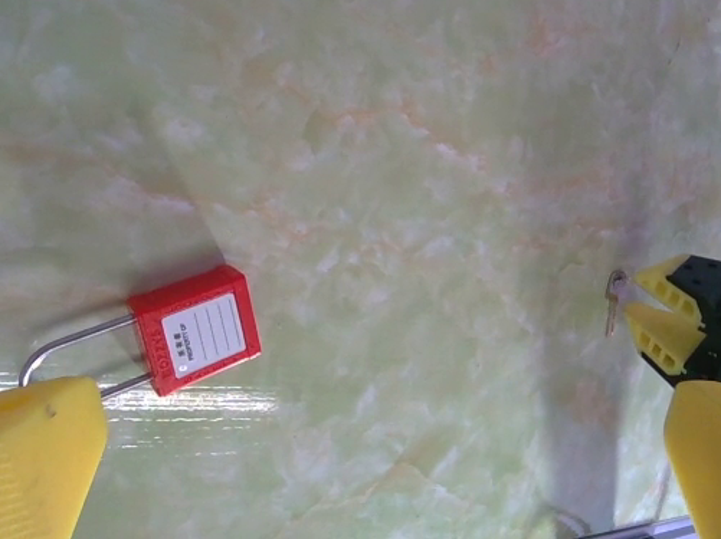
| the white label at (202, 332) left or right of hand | left |
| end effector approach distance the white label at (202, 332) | 104 millimeters |
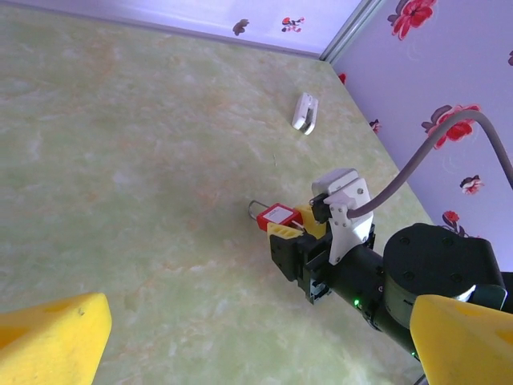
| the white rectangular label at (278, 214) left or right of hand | right |
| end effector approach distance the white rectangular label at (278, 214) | 261 millimeters |
